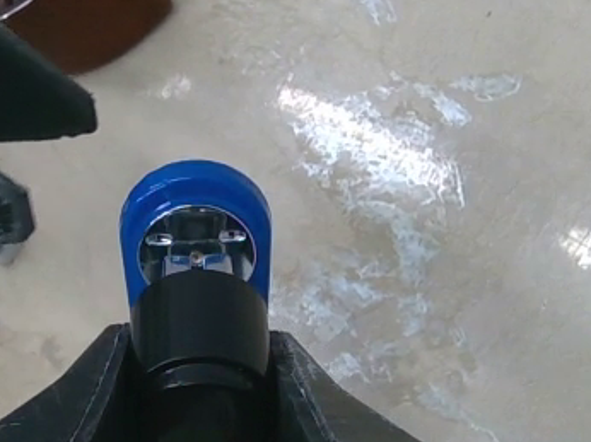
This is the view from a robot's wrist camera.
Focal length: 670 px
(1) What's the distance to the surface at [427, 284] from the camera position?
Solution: 0.340 metres.
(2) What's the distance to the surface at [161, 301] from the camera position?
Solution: 0.127 metres.
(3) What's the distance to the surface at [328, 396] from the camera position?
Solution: 0.103 metres.
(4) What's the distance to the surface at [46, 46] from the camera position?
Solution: 0.410 metres.
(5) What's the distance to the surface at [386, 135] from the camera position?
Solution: 0.360 metres.
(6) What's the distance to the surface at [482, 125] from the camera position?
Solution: 0.343 metres.
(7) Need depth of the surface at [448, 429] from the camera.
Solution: 0.324 metres.
